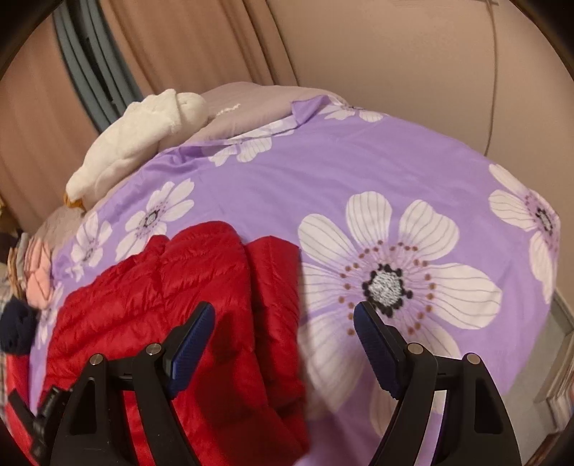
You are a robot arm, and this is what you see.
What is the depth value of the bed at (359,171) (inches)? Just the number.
11.2

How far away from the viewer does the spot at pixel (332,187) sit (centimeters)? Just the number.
28.0

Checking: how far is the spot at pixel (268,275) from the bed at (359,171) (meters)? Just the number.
0.200

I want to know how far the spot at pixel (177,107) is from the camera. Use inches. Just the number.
17.2

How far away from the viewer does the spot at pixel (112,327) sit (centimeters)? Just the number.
14.6

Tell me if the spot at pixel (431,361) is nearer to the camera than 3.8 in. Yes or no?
Yes.

